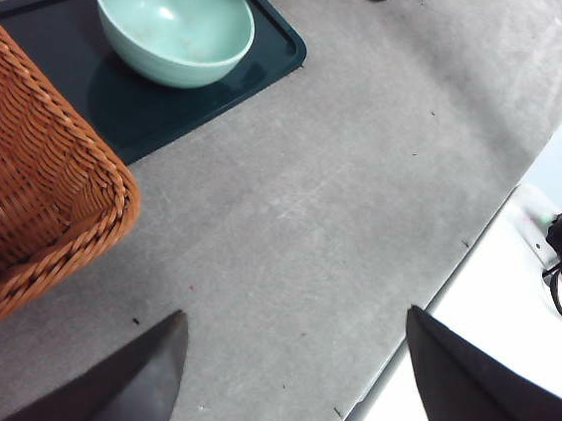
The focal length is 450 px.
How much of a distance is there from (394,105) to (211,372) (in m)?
0.343

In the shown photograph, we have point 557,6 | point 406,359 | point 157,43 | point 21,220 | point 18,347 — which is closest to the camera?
point 18,347

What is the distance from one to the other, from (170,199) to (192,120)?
76 millimetres

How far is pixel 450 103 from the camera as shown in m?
0.539

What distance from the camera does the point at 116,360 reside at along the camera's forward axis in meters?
0.094

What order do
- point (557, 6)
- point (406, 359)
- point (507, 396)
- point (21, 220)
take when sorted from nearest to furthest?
1. point (507, 396)
2. point (21, 220)
3. point (406, 359)
4. point (557, 6)

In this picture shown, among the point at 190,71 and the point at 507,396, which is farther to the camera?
the point at 190,71

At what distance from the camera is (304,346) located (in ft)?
1.128

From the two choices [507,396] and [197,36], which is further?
[197,36]

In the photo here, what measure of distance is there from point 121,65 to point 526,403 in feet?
1.273

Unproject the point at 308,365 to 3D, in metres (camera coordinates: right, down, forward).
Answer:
(0.021, 0.117, 0.338)

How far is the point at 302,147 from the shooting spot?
1.396 feet

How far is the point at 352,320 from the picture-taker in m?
0.368

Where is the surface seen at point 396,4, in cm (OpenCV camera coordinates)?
(14.9, -26.7, 58.3)

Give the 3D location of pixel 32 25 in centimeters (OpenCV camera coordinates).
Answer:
(-19.7, -14.7, 36.8)

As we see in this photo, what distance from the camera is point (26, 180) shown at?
309mm

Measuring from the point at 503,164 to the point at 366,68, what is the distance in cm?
20.0

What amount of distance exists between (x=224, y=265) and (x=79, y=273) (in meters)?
0.099

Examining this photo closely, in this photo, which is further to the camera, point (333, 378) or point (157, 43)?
point (157, 43)

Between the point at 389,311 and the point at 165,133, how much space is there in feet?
0.784

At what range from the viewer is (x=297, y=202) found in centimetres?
39.7

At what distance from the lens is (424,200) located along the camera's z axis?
0.456m

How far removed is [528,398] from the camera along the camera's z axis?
0.076 meters
